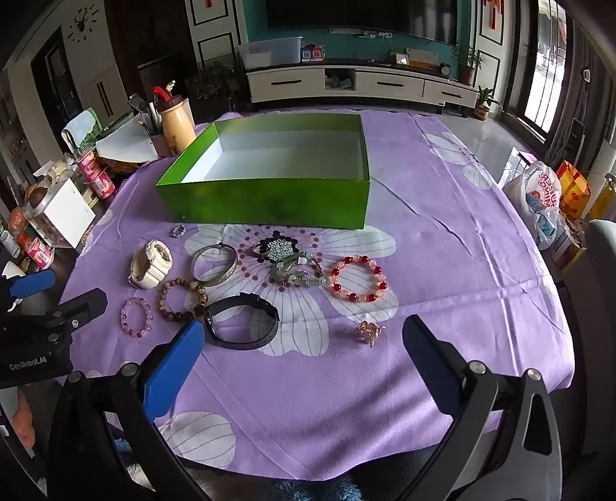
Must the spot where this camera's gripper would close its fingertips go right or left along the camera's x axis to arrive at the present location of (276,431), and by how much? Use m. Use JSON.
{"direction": "left", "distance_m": 0.025}

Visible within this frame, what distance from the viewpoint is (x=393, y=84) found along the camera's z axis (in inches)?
57.81

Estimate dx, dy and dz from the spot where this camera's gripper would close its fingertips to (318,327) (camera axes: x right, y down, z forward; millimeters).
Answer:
(12, 37, 88)

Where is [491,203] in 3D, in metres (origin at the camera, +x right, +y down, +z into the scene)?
(0.317, -0.080, 0.304)

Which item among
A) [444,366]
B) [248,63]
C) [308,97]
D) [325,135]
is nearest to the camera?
[444,366]

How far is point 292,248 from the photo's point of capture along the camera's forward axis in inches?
10.90

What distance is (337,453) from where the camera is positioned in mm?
140

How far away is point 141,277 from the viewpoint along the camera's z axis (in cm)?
25.4

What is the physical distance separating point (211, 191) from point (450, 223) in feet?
1.039

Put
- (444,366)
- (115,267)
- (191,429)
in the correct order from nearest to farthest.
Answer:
(444,366)
(191,429)
(115,267)

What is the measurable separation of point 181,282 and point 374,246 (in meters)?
0.231

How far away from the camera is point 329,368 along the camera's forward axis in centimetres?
19.2

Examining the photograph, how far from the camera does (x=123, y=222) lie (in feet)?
1.115

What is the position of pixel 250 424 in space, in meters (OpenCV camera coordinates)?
(-0.047, 0.151, 0.162)

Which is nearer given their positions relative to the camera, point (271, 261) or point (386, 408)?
point (386, 408)

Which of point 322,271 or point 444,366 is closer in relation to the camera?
point 444,366

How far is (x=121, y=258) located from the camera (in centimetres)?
28.9

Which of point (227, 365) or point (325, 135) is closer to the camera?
point (227, 365)

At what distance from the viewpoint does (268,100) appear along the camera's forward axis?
1634 millimetres

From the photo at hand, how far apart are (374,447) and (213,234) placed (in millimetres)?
304

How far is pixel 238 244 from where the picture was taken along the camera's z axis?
28.8 cm

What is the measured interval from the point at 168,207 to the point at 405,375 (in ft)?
1.165

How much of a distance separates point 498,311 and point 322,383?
0.700 feet

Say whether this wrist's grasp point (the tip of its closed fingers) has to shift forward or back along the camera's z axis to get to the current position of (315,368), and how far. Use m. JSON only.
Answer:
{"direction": "forward", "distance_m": 0.064}

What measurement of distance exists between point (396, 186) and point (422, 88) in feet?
6.163

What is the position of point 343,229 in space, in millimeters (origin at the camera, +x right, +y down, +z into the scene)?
(48, -26, 290)

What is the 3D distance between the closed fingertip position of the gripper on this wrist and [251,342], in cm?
9.2
